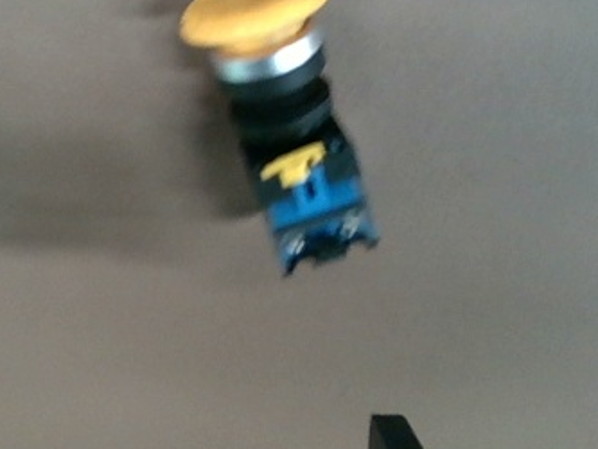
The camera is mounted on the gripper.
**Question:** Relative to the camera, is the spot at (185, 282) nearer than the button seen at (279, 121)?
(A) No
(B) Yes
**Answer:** (A)

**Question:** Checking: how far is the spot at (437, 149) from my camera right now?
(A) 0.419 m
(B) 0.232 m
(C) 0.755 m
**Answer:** (B)

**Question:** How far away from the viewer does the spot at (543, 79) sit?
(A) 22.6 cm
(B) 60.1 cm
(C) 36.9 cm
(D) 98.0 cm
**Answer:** (A)

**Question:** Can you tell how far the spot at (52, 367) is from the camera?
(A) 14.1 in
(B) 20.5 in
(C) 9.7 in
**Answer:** (C)

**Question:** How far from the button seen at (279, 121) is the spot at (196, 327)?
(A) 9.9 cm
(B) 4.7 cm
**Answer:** (A)

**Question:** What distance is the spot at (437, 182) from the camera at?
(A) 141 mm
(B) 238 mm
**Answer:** (B)

